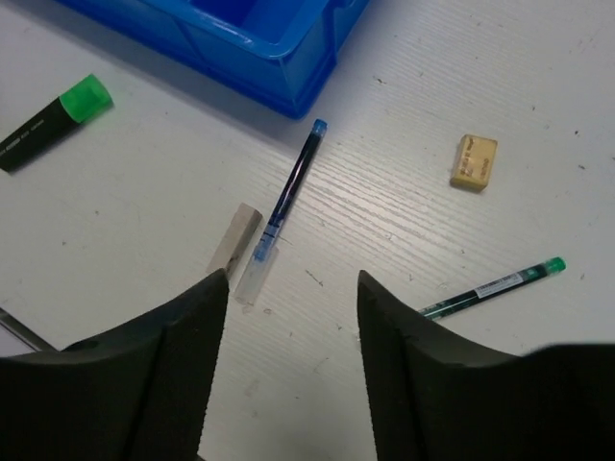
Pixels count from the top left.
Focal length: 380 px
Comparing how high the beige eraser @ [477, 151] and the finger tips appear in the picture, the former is higher.
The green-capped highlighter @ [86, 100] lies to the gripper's left.
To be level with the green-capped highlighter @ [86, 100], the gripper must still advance 18.6 cm.
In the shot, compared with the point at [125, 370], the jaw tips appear higher.
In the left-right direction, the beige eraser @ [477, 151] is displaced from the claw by 11.9 cm right.
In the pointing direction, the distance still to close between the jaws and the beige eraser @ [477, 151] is 12.2 cm.
